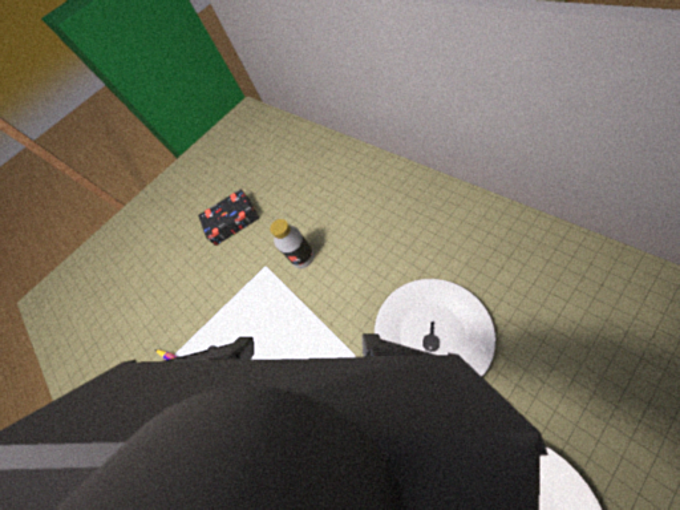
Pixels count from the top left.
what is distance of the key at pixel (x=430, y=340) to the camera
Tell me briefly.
About 43.2 cm.
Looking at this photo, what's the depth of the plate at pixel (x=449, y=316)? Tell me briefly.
The plate at pixel (x=449, y=316) sits about 44.4 cm away.
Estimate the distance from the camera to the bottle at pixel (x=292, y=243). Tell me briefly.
Looks like 49.1 cm.
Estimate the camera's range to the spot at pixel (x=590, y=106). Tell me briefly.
Approximately 36.7 cm.
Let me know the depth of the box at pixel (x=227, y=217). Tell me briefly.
62.0 cm from the camera.
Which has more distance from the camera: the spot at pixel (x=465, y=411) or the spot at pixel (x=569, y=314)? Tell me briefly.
The spot at pixel (x=569, y=314), it's more distant.
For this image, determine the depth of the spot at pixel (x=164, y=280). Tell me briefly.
That's 63.0 cm.
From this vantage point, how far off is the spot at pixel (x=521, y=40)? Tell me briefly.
Looks like 36.1 cm.
